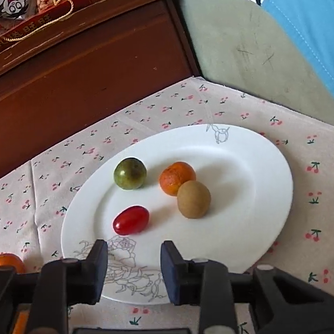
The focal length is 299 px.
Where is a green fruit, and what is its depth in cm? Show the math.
Pixel: (130, 172)
Edges: (113, 174), (146, 174)
Size in the image = 146 - 113 = 33 px
Physical size ≈ 3.1 cm
Distance = focal length · physical size / size in the image = 299 · 3.1 / 33 = 28.1 cm
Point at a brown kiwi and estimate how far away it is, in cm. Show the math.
Pixel: (192, 199)
Edges: (194, 180), (194, 218)
Size in the image = 218 - 180 = 38 px
Physical size ≈ 2.9 cm
Distance = focal length · physical size / size in the image = 299 · 2.9 / 38 = 22.8 cm
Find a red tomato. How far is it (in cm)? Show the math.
Pixel: (130, 220)
Edges: (112, 223), (149, 218)
Size in the image = √((149 - 112)² + (223 - 218)²) = 37 px
Physical size ≈ 3.0 cm
Distance = focal length · physical size / size in the image = 299 · 3.0 / 37 = 24.2 cm
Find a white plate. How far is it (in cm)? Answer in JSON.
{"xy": [267, 195], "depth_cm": 20.5}
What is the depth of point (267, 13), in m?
0.225
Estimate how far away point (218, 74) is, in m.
0.414
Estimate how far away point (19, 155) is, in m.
0.463
